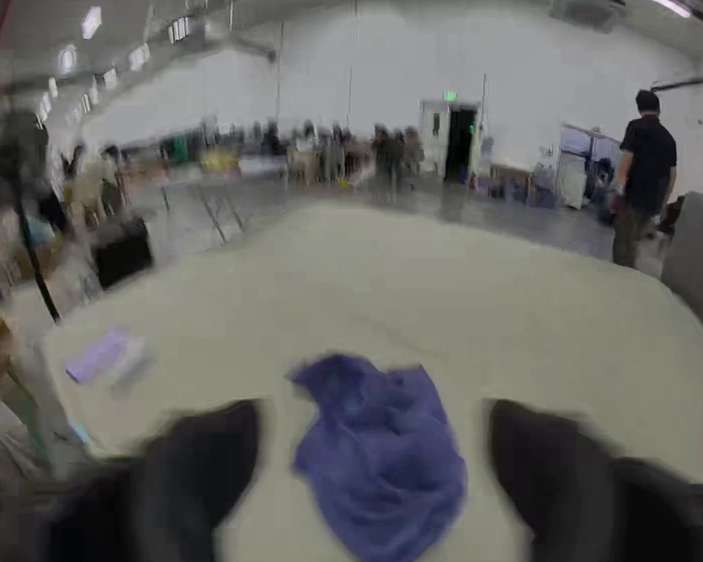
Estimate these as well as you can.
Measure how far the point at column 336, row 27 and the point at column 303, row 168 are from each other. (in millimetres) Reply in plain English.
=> The real-world distance between the point at column 336, row 27 and the point at column 303, row 168 is approximately 4815 millimeters.
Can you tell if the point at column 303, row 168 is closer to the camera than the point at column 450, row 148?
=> yes
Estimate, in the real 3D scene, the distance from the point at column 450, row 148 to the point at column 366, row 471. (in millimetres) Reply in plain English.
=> The straight-line distance between the point at column 450, row 148 and the point at column 366, row 471 is 7413 millimeters.
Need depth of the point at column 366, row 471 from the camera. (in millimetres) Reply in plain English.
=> The distance between the lens and the point at column 366, row 471 is 274 millimeters.
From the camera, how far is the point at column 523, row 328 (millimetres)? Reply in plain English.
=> The distance from the camera to the point at column 523, row 328 is 574 millimeters.
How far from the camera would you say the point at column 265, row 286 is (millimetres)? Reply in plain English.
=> The distance between the camera and the point at column 265, row 286 comes out to 708 millimeters.
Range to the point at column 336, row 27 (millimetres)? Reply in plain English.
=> The camera is separated from the point at column 336, row 27 by 5738 millimeters.
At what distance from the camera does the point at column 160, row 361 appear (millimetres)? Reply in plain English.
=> The point at column 160, row 361 lies at roughly 445 millimeters from the camera.
